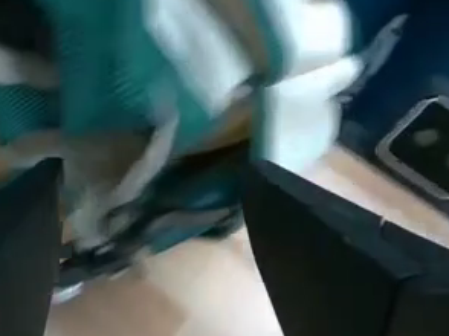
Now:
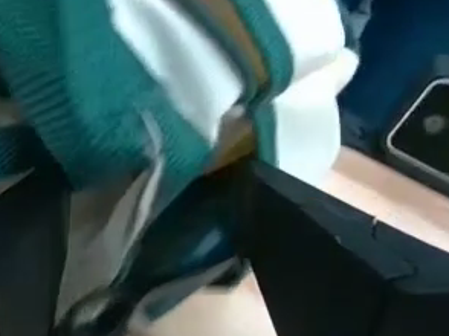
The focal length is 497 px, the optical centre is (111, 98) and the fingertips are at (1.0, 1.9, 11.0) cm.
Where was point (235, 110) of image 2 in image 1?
[241, 88]
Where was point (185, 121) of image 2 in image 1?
[195, 93]
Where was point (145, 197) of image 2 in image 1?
[152, 150]
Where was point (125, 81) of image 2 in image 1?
[152, 57]
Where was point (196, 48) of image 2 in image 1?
[214, 35]
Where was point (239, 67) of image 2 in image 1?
[249, 56]
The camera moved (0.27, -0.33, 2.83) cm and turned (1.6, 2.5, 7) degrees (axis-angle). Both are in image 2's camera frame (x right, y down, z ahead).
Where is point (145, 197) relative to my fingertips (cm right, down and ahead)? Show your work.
Same point in image 1: (152, 150)
Lens distortion: small
Without the rotation = (152, 150) rotated by (-1.6, -2.5, -7) degrees = (137, 160)
Disparity in y = 160 - 197 = -37 px
Pixels from centre = 160 - 98 = 62 px
Depth = (focal length * move down - pixels from centre * move ahead) / disparity = (497 * (-0.33) - 62 * 2.83) / (-37) = (-164.01 - 175.46) / (-37) = -339.47 / (-37) = 9.2 cm
Right of the camera = (x - centre x) * depth / focal length = (145 - 111) * 9.2 / 497 = 0.6 cm
Down from the camera = (y - centre y) * depth / focal length = (197 - 98) * 9.2 / 497 = 1.8 cm
Offset = (right, down, depth) - fingertips = (0.6, 1.8, 9.2) - (1.0, 1.9, 11.0) = (-0.4, -0.1, -1.8) cm
Is that point where the fingertips would close? yes
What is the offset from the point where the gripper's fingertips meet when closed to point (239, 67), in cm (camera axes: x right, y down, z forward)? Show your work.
Same point in image 1: (249, 56)
Lens distortion: small
Without the rotation = (249, 56) rotated by (-1.6, -2.5, -7) degrees = (220, 55)
Disparity in x = 220 - 239 = -19 px
Pixels from centre = 220 - 111 = 109 px
Depth = (focal length * move right - pixels from centre * move ahead) / disparity = (497 * 0.27 - 109 * 2.83) / (-19) = (134.19 - 308.47) / (-19) = -174.28 / (-19) = 9.2 cm
Right of the camera = (x - centre x) * depth / focal length = (239 - 111) * 9.2 / 497 = 2.4 cm
Down from the camera = (y - centre y) * depth / focal length = (67 - 98) * 9.2 / 497 = -0.6 cm
Offset = (right, down, depth) - fingertips = (2.4, -0.6, 9.2) - (1.0, 1.9, 11.0) = (1.4, -2.5, -1.8) cm
Is that point where the fingertips would close? no
